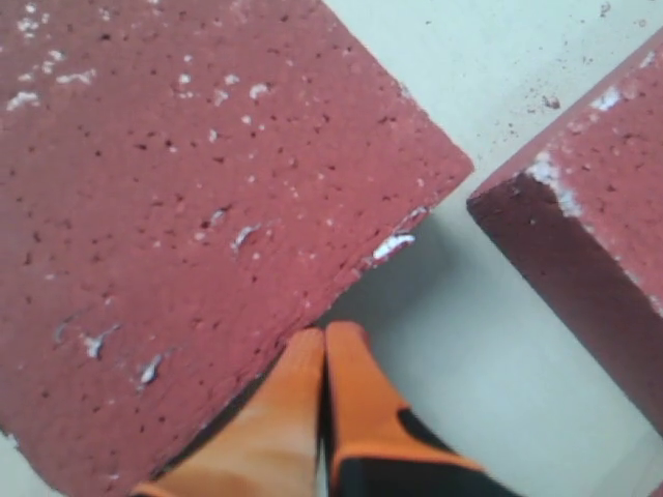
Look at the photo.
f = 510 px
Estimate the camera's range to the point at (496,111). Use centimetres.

18.6

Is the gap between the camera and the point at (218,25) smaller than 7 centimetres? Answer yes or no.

no

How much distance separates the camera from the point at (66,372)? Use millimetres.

114

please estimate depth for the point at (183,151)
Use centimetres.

12.2

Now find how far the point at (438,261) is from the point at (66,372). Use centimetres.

11.5

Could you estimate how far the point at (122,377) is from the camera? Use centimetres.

11.4

